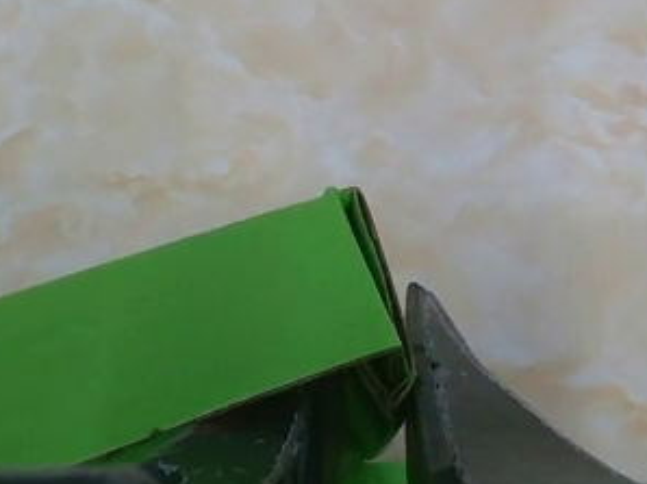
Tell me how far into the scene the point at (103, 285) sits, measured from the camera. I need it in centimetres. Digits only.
10.5
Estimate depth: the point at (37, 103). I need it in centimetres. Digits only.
23.2
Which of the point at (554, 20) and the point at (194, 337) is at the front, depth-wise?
point at (194, 337)
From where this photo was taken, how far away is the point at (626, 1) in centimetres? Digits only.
24.5
